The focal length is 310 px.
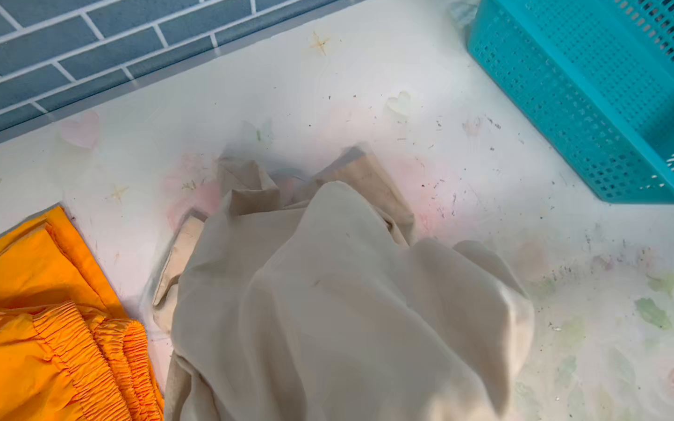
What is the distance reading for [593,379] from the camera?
414mm

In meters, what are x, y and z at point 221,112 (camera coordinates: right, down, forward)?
(-0.158, -0.120, 0.423)

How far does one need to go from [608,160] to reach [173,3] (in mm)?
532

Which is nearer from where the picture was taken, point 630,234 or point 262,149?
point 262,149

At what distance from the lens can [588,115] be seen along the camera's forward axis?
15.36 inches

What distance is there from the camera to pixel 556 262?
0.442 meters

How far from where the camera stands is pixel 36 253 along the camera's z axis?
336 mm

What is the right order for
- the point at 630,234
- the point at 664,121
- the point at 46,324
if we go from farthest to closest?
the point at 664,121 > the point at 630,234 > the point at 46,324

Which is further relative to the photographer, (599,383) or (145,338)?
(599,383)

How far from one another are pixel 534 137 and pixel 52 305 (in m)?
0.645

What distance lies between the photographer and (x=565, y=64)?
376mm

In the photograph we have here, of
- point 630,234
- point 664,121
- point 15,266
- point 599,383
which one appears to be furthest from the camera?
point 664,121

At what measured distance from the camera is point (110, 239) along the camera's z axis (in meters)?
0.368

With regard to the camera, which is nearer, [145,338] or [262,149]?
[145,338]

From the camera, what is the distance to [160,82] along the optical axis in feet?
1.391

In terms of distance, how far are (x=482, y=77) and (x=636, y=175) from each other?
8.34 inches

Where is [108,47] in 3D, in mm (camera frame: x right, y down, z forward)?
(-275, -180, 370)

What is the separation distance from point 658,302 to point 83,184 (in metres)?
0.765

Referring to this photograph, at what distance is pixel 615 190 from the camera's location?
42.6 cm

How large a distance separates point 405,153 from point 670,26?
0.405 metres

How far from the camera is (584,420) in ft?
1.316

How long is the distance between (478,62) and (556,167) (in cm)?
17.2

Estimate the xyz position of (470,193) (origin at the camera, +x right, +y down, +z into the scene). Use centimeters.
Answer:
(17.5, -1.8, 44.6)
